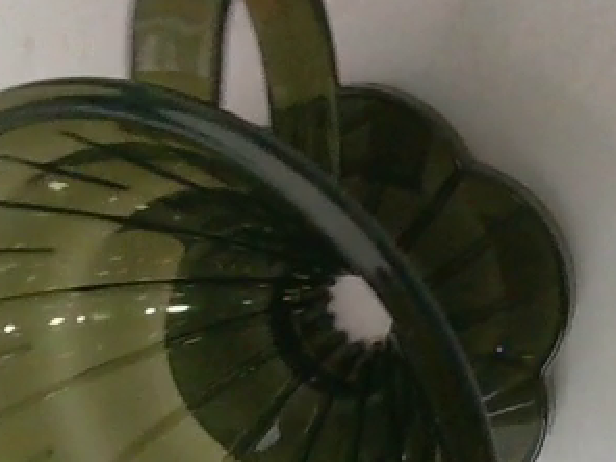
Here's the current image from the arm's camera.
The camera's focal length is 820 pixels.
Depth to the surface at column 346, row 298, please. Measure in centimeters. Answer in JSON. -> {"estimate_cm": 18.2}
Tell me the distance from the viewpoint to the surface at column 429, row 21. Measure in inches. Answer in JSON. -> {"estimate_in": 6.4}
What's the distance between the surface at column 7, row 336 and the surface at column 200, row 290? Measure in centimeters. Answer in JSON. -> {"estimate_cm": 3.7}
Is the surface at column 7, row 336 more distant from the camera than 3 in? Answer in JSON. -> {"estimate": true}
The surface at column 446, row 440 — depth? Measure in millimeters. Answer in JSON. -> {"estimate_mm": 87}
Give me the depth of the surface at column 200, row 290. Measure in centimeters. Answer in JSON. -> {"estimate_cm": 16.2}
